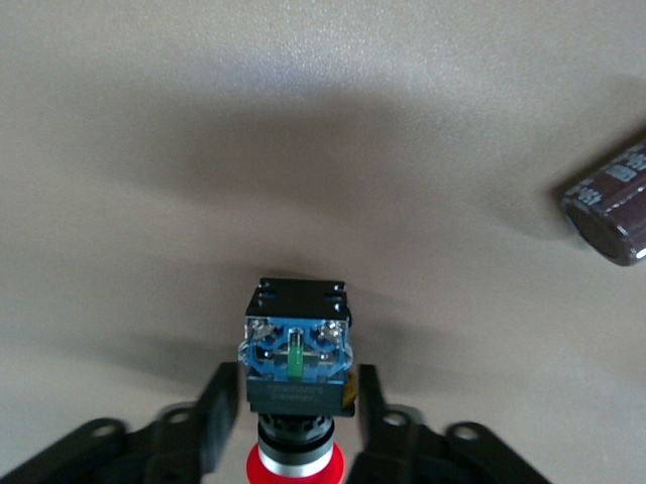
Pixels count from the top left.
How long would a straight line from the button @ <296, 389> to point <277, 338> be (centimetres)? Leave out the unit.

1.9

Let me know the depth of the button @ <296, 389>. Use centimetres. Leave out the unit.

12.7

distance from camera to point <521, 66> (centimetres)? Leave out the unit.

12.2

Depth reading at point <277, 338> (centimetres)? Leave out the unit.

12.4

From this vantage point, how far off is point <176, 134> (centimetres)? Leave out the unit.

13.0

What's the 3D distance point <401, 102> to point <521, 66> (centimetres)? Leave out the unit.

3.9

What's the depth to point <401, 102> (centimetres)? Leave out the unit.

12.7

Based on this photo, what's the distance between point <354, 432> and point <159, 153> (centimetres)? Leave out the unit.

14.1

